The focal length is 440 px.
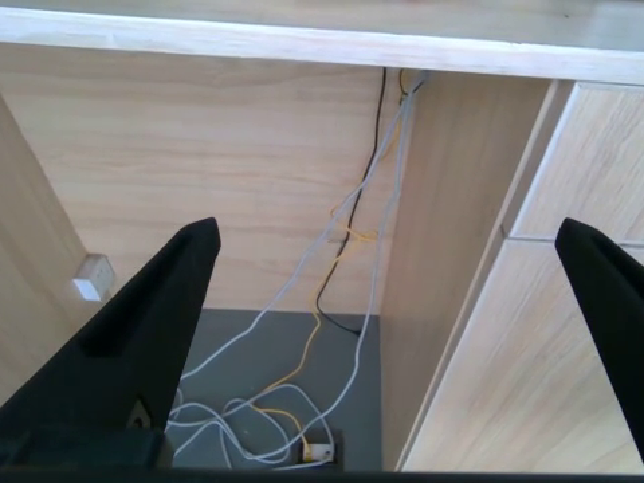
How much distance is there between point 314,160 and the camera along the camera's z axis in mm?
866

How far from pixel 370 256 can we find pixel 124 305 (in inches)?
37.56

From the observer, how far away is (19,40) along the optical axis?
29.0 centimetres

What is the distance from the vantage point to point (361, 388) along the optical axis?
1.081 meters

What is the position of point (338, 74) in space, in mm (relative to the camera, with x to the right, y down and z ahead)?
(27, -273, 743)

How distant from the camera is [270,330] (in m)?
1.175

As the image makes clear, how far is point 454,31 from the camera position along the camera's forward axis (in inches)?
10.45

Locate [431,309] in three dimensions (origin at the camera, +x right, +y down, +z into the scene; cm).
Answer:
(14.2, 9.0, 57.2)

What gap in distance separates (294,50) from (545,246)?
245 mm

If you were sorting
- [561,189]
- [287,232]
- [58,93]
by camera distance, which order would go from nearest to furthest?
[561,189], [58,93], [287,232]

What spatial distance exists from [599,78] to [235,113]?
0.649m

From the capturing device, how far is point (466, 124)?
455 millimetres

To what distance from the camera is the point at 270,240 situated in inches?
40.86

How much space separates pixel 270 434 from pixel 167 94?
29.37 inches

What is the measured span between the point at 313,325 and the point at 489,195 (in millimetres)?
857

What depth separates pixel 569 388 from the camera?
0.519m

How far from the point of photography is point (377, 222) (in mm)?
959

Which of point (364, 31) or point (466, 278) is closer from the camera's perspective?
point (364, 31)

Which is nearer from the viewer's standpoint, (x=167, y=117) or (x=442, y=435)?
(x=442, y=435)

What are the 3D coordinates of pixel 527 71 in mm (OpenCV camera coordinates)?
(126, -104, 266)

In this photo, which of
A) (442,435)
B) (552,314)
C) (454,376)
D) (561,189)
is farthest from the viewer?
(442,435)

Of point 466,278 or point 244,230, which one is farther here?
point 244,230

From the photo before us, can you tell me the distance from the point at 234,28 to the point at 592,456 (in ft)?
2.584
